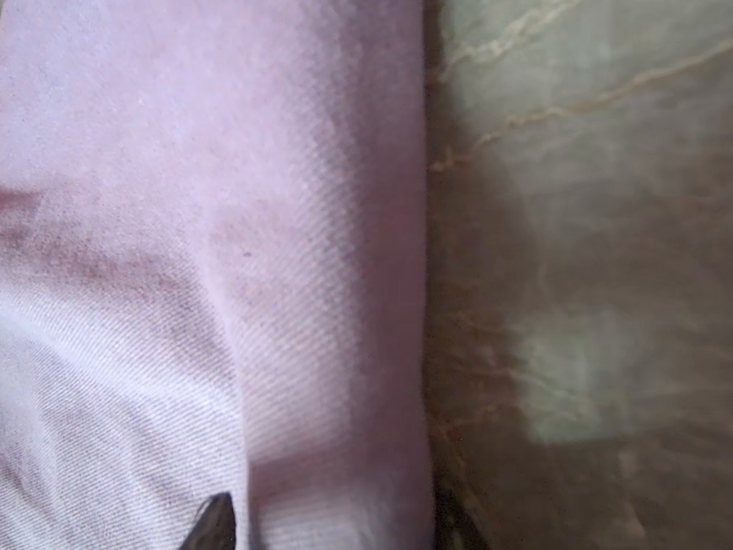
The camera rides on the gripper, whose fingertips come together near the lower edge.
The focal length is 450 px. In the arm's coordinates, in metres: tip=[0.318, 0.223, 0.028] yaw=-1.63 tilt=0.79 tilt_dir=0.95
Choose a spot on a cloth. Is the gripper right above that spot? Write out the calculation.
Cloth: at (134, 218)
Going straight down, the gripper lands at: (328, 525)
Offset right in the image ≈ -0.055 m
Offset up in the image ≈ 0.060 m
Image right, in the arm's axes = (cos(yaw), sin(yaw)) = (cos(-1.63), sin(-1.63)) = (-0.059, -0.998)
Image up, in the arm's axes = (-sin(yaw), cos(yaw)) = (0.998, -0.059)
Move = offset right × image right + offset up × image up = -0.055 × (-0.059, -0.998) + 0.060 × (0.998, -0.059) = (0.063, 0.051) m
Goal = tip + move = (0.318, 0.223) + (0.063, 0.051) = (0.381, 0.274) m
Length of the move = √(0.063² + 0.051²) = 0.081 m
Lined up (within 0.02 m)? 0.081 ≥ 0.02, so no
